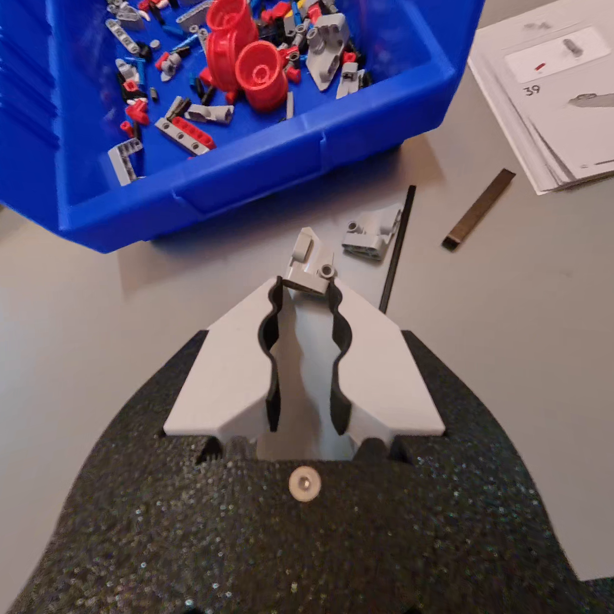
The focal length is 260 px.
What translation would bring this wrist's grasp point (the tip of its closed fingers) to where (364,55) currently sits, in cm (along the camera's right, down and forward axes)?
(3.9, -15.6, 2.2)

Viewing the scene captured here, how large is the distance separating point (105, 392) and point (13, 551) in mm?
102

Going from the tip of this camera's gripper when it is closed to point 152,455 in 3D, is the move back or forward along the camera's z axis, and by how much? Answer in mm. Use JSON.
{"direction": "back", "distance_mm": 95}

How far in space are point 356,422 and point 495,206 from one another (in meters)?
0.152

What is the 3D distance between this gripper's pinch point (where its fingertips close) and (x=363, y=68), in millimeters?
160

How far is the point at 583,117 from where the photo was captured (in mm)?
148

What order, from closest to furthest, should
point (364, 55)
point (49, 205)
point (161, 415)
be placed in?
point (161, 415) → point (49, 205) → point (364, 55)

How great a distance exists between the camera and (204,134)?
182 mm

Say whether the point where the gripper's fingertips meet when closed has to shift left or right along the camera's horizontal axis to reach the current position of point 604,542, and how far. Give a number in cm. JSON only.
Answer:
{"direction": "right", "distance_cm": 12.8}

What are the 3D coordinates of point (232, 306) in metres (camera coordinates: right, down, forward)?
(-0.047, -0.001, 0.163)

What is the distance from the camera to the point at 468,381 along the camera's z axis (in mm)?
133

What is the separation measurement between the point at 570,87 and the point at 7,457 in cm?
41.8

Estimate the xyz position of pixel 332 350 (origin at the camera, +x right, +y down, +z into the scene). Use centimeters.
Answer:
(1.4, 2.5, 14.7)

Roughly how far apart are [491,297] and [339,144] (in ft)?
0.371

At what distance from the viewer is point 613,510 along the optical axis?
0.370 ft

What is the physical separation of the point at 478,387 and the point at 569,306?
62 mm

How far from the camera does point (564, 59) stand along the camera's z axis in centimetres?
15.8

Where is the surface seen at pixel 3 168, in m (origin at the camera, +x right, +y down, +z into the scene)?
(-0.134, -0.061, 0.113)

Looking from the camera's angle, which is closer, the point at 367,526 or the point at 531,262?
the point at 367,526

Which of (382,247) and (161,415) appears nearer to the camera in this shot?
(161,415)

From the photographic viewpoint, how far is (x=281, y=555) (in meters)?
0.041

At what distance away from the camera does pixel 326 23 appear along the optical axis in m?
0.169

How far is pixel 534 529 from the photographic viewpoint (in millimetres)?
47

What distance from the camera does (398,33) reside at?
0.134 meters

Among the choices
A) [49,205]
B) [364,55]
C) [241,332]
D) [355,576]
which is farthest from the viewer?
[364,55]

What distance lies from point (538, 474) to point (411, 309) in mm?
94

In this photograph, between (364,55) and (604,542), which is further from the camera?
(364,55)
